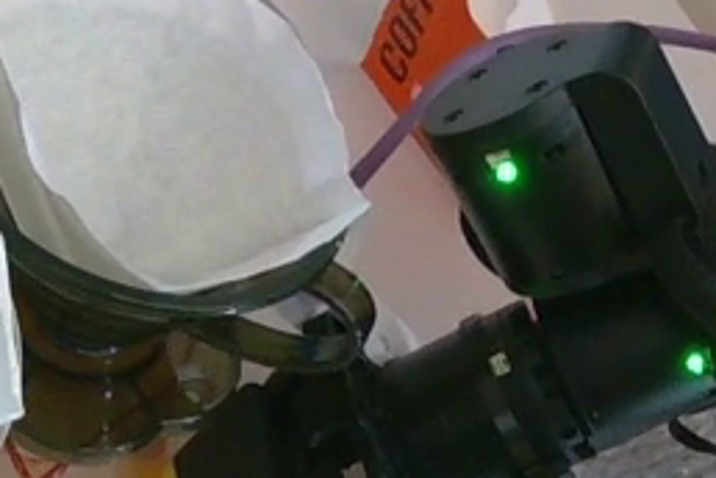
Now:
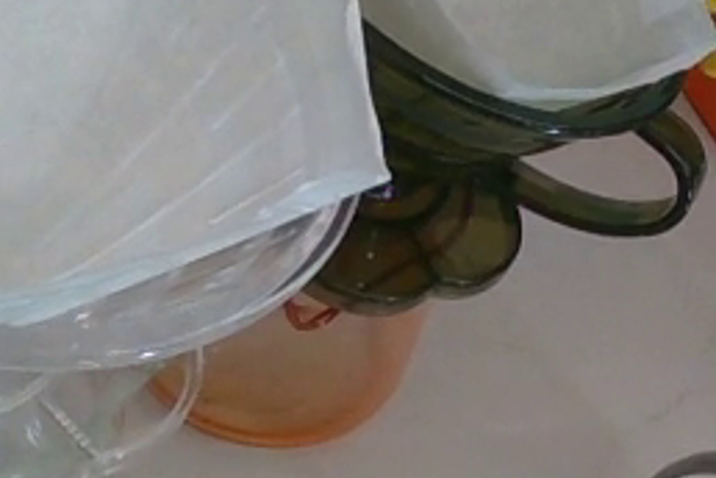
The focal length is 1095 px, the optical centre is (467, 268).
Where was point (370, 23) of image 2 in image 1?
[34, 245]
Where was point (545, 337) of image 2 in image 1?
hidden
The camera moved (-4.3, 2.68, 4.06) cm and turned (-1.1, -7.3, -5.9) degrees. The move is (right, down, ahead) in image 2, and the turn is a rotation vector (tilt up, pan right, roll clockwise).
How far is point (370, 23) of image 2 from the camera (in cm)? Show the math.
Match in image 1: (34, 245)
Lens distortion: small
Without the rotation = (34, 245) rotated by (1.1, 7.3, 5.9) degrees = (193, 190)
Shift in x = 193 − 370 = -177 px
Pixels from centre = 193 − 467 = -274 px
Depth = (focal length × move right − pixels from centre × move ahead) / shift = (1095 × (-4.3) − (-274) × 4.06) / (-177) = (-4708.5 − (-1112.44)) / (-177) = -3596.06 / (-177) = 20.3 cm
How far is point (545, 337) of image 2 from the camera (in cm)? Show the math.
Match in image 1: hidden, so can't triangulate
Estimated depth ≈ 41.5 cm
